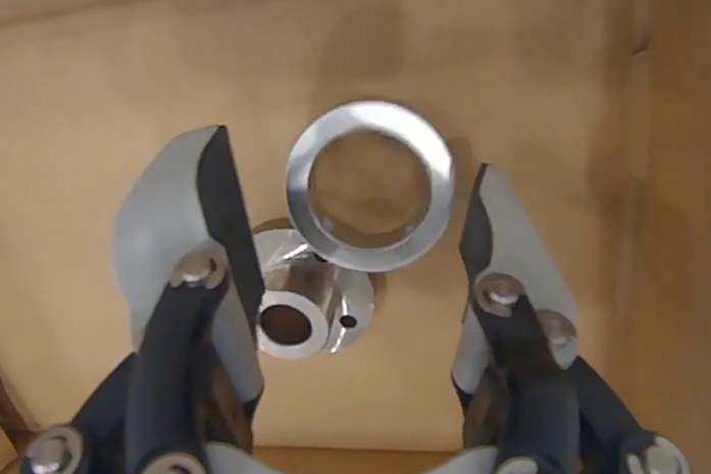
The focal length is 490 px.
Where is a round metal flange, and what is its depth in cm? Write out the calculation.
Pixel: (377, 116)
Opposite edges: (370, 101), (370, 271)
Span in the image = 271 - 101 = 170 px
Real span ≈ 5.2 cm
Distance from the camera = focal length · real span / span in the image = 490 · 5.2 / 170 = 15.0 cm
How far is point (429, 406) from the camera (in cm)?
19.7
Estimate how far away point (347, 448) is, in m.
0.209
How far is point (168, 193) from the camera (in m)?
0.106
